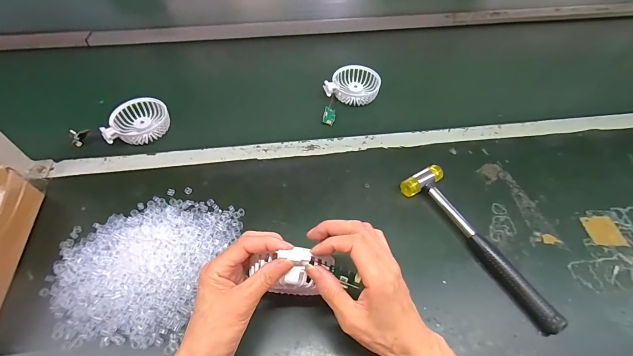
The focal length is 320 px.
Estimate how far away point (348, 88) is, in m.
0.601
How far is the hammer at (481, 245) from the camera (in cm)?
41.8
